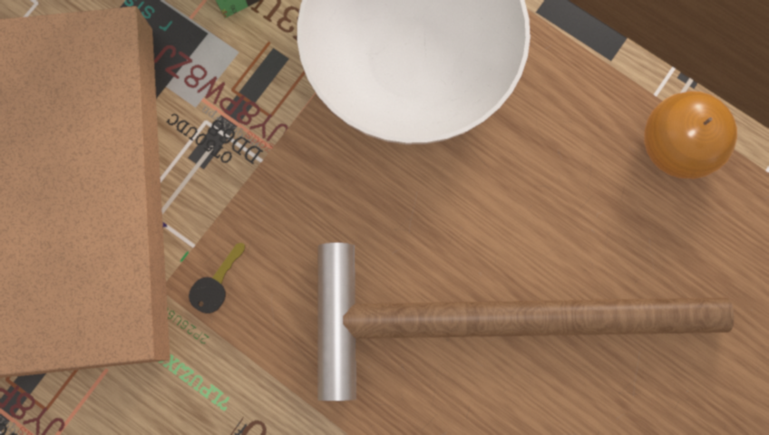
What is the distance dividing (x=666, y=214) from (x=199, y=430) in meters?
0.378

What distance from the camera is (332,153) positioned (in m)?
0.631

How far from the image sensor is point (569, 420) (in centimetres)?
59.4

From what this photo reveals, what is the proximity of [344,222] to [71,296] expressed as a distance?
0.199 m

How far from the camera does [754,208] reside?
2.041 ft

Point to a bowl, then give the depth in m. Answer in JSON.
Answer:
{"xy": [413, 62], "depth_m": 0.640}

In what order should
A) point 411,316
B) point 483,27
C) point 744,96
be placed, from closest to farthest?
1. point 411,316
2. point 483,27
3. point 744,96

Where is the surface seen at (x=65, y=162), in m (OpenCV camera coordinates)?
(-0.225, -0.039, 0.586)

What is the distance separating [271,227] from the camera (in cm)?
62.1

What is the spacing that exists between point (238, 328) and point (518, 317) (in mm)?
203

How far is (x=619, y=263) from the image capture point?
61.5 cm

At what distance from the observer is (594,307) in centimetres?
58.5

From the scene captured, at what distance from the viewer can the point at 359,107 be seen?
62.1 centimetres

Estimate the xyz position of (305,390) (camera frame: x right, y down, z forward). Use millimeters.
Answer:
(-57, 125, 599)

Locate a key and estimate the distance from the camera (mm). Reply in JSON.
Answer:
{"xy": [213, 285], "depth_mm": 609}

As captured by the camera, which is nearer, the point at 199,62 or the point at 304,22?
the point at 304,22

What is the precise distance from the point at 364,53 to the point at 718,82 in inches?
30.98

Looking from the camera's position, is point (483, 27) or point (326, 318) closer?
point (326, 318)

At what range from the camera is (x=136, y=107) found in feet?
1.946
